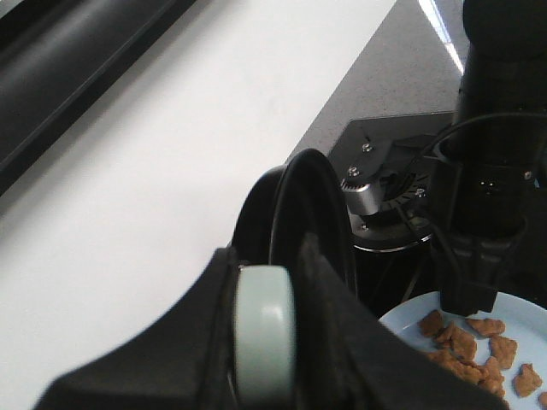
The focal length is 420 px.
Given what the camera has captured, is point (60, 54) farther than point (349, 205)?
Yes

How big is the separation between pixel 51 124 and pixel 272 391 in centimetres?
47.5

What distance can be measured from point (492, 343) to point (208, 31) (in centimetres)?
54.8

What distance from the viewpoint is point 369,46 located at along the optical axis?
0.92m

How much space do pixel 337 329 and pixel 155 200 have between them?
0.56 meters

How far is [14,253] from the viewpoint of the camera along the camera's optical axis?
497mm

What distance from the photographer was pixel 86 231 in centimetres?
54.8

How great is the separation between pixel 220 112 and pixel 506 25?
49.2 centimetres

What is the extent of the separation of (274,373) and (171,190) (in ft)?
1.82

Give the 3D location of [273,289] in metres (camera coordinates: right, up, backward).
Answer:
(0.000, -0.025, -0.099)

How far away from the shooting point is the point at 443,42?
0.75 metres

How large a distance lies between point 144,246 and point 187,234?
0.07 metres

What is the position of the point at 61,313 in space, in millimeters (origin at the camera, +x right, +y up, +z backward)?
(-271, -162, -537)

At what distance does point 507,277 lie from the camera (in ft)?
1.28

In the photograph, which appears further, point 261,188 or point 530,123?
point 530,123

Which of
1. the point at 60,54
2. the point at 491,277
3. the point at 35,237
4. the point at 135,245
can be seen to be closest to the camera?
the point at 491,277

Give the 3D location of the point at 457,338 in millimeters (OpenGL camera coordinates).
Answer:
(165, -137, -380)

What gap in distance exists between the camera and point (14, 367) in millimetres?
508

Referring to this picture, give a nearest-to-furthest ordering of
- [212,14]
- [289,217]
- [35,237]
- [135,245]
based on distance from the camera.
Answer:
[289,217]
[35,237]
[135,245]
[212,14]

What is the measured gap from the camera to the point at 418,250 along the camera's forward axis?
0.47 m

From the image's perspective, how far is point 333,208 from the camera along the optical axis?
295 mm

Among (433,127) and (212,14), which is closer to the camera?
(433,127)

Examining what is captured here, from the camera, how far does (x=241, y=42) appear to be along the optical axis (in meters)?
0.69
